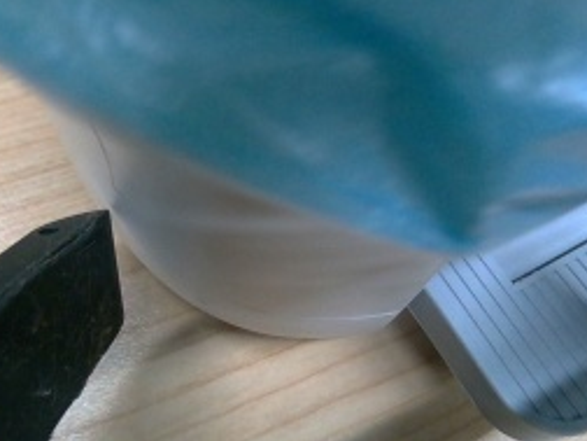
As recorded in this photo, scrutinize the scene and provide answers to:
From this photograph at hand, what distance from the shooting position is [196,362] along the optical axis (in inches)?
4.30

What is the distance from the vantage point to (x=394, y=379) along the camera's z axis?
11.3 centimetres

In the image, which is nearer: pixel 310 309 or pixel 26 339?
pixel 26 339

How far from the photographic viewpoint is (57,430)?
9.9 cm

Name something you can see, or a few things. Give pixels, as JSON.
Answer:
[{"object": "blurred blue sheet", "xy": [341, 71]}]

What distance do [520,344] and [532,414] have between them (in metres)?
0.011

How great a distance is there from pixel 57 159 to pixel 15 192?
1.3cm

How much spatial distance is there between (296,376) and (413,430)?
27mm

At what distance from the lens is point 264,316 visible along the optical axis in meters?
0.102

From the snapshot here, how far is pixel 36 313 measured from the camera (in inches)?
2.57

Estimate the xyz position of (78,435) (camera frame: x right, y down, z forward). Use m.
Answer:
(-0.041, 0.041, 0.099)

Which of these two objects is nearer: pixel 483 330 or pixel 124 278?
pixel 483 330

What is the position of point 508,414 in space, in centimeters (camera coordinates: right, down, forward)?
(3.5, 3.1, 8.1)

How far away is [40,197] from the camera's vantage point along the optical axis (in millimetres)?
125

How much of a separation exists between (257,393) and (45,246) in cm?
5.5

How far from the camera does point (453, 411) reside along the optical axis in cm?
11.1

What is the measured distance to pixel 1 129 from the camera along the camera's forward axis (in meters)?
0.133

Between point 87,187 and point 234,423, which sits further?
point 87,187
